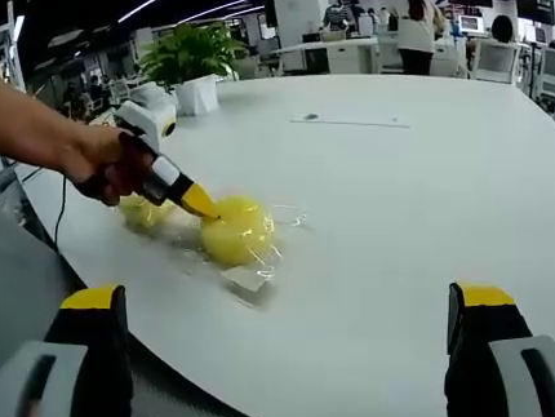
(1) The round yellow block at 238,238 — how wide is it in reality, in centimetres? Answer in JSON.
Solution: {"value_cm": 8.3}
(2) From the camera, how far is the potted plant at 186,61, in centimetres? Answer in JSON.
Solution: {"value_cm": 76.9}
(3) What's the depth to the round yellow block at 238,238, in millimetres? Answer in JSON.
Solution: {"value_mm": 280}
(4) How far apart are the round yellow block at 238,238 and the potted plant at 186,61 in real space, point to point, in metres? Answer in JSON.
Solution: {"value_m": 0.693}
